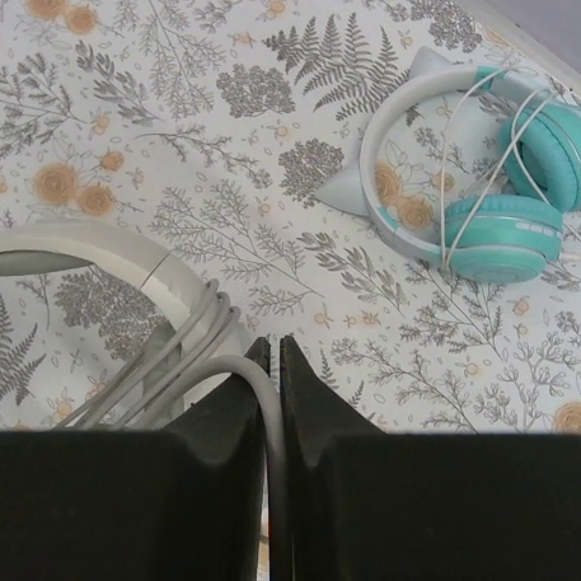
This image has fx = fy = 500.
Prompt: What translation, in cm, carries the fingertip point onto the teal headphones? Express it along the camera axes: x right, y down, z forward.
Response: 16.2, -5.0, 20.7

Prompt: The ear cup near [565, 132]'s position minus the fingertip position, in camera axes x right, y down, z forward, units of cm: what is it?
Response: 21.0, -12.7, 21.1

